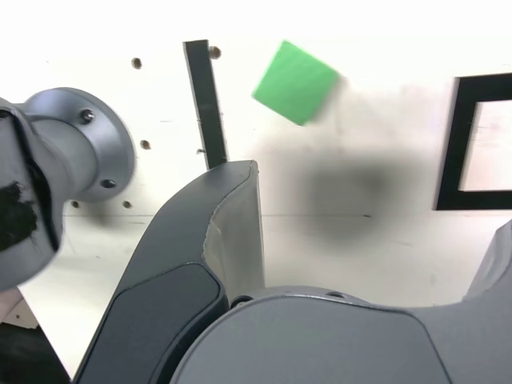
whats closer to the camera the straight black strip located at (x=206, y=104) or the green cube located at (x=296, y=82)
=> The green cube.
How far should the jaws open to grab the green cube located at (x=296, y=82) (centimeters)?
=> Around 4 cm across.
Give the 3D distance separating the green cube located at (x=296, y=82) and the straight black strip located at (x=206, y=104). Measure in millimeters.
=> ~86 mm
